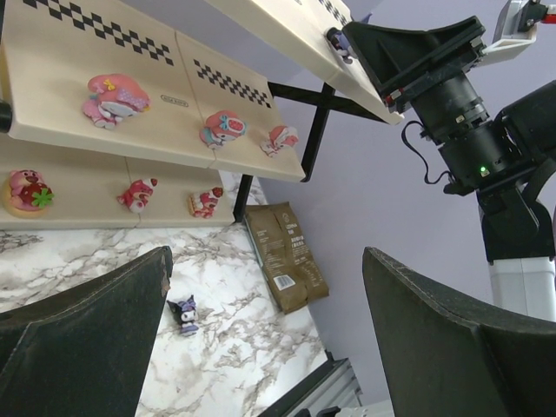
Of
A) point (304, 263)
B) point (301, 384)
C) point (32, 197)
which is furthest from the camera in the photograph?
point (304, 263)

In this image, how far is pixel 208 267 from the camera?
684mm

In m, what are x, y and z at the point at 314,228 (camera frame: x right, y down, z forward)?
(0.092, 0.042, 0.929)

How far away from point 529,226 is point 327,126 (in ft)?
2.07

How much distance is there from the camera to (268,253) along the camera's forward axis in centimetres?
81.3

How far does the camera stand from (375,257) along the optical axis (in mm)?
130

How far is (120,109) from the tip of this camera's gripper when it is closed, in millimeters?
263

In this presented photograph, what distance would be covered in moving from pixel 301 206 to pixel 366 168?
0.690 ft

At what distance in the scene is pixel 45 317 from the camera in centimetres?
7.6

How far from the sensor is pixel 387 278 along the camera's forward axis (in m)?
0.11

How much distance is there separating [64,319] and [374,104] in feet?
1.53

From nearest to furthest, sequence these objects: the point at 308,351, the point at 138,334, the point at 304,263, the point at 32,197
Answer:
the point at 138,334
the point at 32,197
the point at 308,351
the point at 304,263

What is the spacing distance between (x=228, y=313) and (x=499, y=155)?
1.751 ft

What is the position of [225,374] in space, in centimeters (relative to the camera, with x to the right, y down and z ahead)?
(-9.8, 29.0, 60.6)

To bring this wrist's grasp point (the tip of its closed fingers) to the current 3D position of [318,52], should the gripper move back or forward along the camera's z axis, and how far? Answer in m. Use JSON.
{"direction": "forward", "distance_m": 0.185}

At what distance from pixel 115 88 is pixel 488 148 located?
1.178 feet

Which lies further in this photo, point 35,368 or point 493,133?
point 493,133

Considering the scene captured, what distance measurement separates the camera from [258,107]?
0.64 m

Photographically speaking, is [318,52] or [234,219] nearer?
[318,52]

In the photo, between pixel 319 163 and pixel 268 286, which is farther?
pixel 319 163

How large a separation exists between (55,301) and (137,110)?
0.970 feet

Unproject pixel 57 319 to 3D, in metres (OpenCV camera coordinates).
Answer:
(-0.050, 0.024, 0.076)

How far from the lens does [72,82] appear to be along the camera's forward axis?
0.35 metres

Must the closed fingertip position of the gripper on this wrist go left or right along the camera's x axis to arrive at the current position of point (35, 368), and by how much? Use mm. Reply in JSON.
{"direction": "left", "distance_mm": 43}

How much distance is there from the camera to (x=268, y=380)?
674 mm

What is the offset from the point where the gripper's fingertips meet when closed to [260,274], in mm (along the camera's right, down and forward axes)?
(-40, 126, 642)

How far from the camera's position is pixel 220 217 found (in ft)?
2.40
